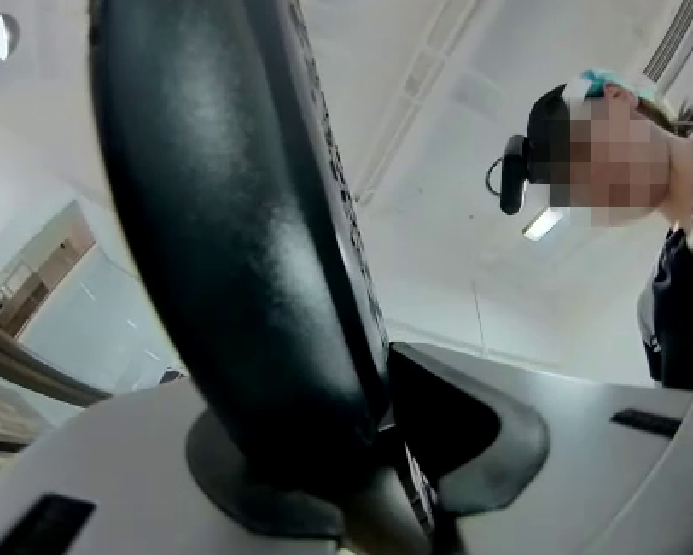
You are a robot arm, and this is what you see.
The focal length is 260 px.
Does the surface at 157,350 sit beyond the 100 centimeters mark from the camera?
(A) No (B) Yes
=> (B)
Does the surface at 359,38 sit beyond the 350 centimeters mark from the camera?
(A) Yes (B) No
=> (B)
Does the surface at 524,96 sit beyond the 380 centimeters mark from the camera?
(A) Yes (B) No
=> (B)
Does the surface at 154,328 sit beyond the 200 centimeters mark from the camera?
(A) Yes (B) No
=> (A)
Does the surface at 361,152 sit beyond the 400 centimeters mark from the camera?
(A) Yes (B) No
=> (B)
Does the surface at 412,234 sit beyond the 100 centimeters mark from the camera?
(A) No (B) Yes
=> (B)
